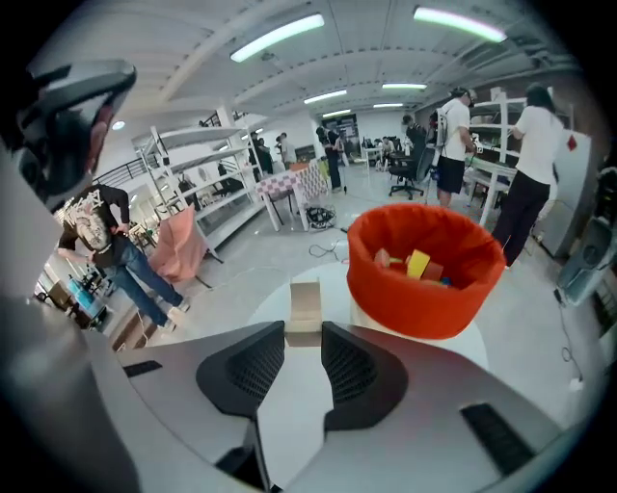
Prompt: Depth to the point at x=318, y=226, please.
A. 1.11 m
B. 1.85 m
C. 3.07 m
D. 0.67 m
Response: B

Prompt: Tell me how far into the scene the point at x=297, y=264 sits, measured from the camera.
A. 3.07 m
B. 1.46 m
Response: B

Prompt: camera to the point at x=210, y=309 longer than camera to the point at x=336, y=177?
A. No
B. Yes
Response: A

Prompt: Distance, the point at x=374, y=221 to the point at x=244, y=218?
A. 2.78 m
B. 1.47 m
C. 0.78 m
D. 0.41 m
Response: A

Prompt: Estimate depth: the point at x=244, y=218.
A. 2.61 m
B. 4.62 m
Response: A

